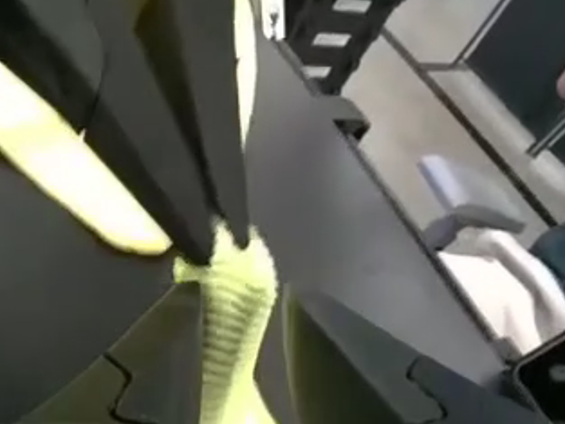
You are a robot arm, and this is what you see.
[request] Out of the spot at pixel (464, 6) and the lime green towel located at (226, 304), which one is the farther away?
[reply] The spot at pixel (464, 6).
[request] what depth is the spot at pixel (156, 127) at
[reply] 0.105 metres.
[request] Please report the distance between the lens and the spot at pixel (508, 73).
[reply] 2.605 metres.
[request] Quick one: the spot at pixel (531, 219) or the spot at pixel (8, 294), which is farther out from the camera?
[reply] The spot at pixel (531, 219).
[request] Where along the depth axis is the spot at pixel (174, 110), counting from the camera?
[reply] 0.110 metres.
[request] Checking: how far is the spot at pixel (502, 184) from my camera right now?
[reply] 2.199 metres.
